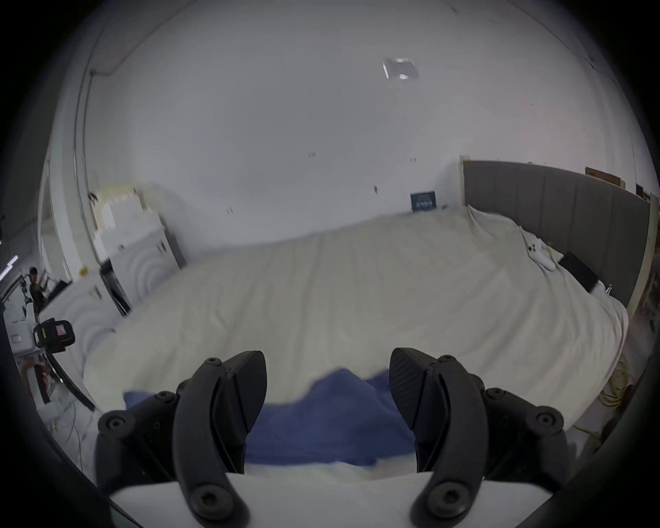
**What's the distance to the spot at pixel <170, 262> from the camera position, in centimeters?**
119.5 centimeters

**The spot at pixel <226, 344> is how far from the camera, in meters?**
0.438 meters

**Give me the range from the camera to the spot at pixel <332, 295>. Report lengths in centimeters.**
54.7 centimeters

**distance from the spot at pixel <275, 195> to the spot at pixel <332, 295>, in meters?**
0.894 meters

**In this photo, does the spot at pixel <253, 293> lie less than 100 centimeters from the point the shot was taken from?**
yes

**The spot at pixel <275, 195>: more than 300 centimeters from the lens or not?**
no

